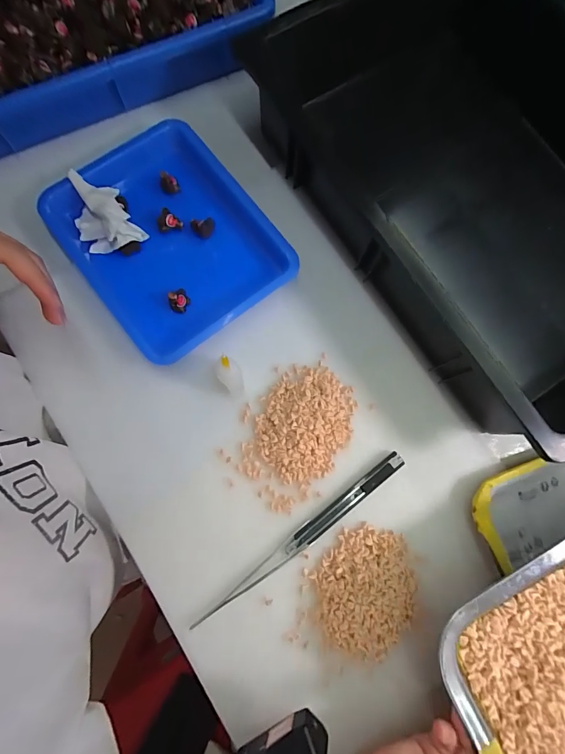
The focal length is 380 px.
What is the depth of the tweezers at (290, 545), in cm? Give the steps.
Edge pixels: (192, 629), (398, 453)
Physical size across the view ≈ 24.4 cm
Size in the image = √((398 − 192)² + (629 − 453)²) = 271 px
Depth = focal length × physical size / size in the image = 380 × 24.4 / 271 = 34.2 cm
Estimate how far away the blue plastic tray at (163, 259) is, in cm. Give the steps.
Edge pixels: (105, 154), (234, 319)
Physical size across the view ≈ 21.1 cm
Size in the image = √((234 − 105)² + (319 − 154)²) = 209 px
Depth = focal length × physical size / size in the image = 380 × 21.1 / 209 = 38.4 cm
